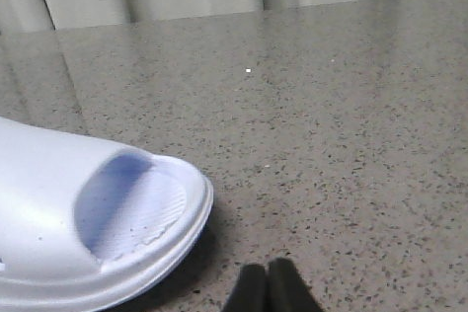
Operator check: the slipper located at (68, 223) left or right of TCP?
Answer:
left
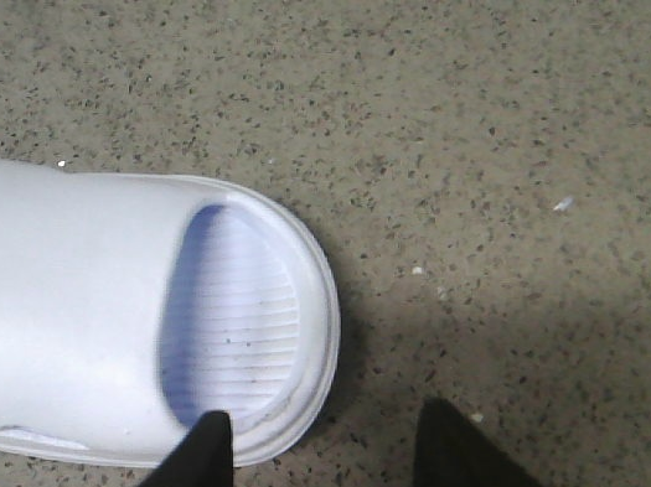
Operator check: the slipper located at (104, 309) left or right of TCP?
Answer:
left
